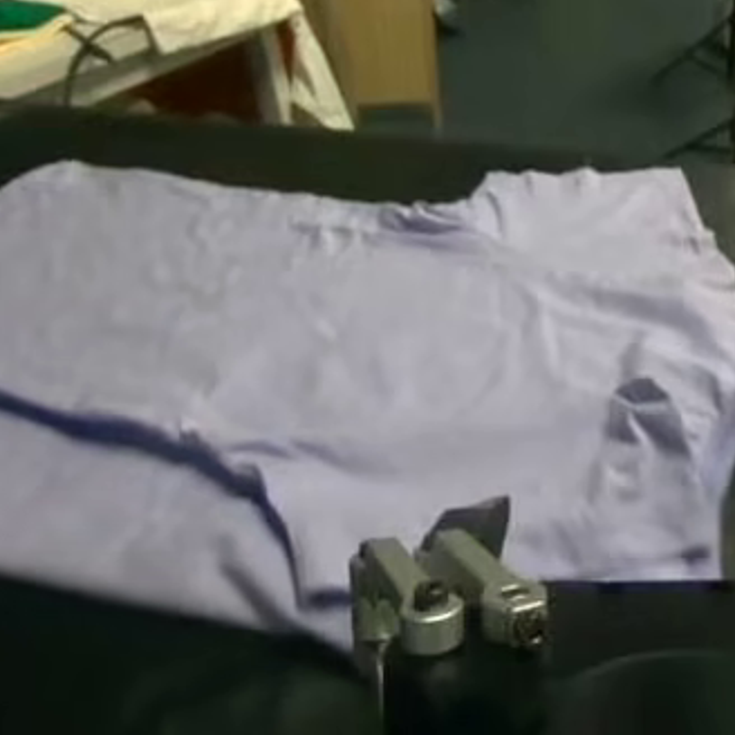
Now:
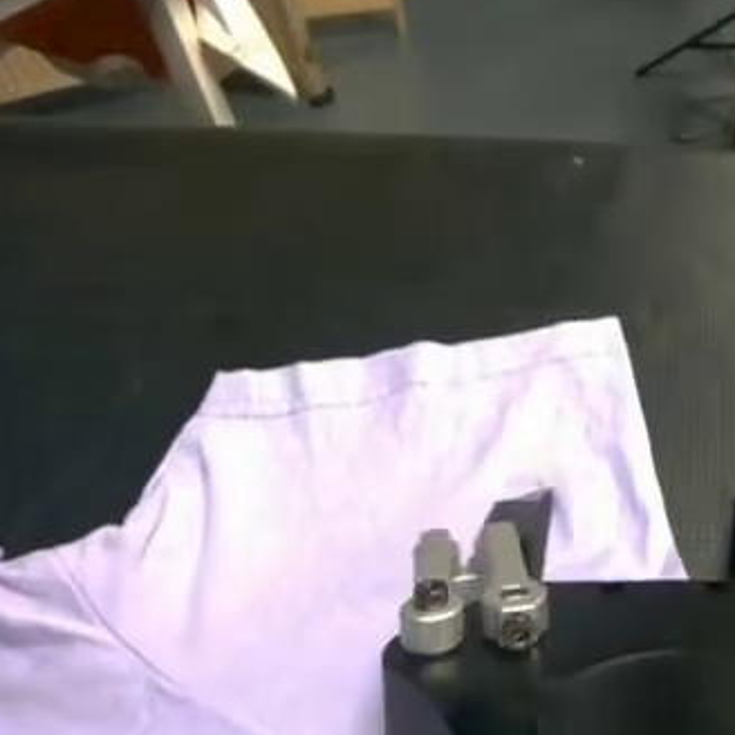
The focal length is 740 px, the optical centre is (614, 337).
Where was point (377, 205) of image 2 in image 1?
[461, 173]
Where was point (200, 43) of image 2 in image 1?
[291, 104]
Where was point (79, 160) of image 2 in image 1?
[267, 142]
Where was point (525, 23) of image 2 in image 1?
[546, 122]
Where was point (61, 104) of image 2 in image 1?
hidden
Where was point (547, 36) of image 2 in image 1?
[565, 134]
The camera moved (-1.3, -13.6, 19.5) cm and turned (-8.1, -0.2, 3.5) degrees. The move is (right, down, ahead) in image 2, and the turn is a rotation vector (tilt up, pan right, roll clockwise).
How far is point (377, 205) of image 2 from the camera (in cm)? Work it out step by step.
Same point in image 1: (461, 173)
Lens distortion: small
With the camera's turn undone = (461, 173) rotated by (8.1, 0.2, -3.5) degrees = (444, 69)
Disparity in y = 69 - 205 = -136 px
Pixels from centre = 69 - 337 = -268 px
Depth = (focal length * move down - pixels from centre * move ahead) / disparity = (740 * (-13.6) - (-268) * 19.5) / (-136) = (-10064 - (-5226)) / (-136) = -4838 / (-136) = 35.6 cm
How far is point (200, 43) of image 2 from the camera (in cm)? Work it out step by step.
Same point in image 1: (291, 104)
Lens distortion: small
With the camera's turn undone = (291, 104) rotated by (8.1, 0.2, -3.5) degrees = (259, 5)
Disparity in x = 259 - 200 = 59 px
Pixels from centre = 259 - 614 = -355 px
Depth = (focal length * move right - pixels from centre * move ahead) / disparity = (740 * (-1.3) - (-355) * 19.5) / 59 = (-962 - (-6922.5)) / 59 = 5960.5 / 59 = 101.0 cm
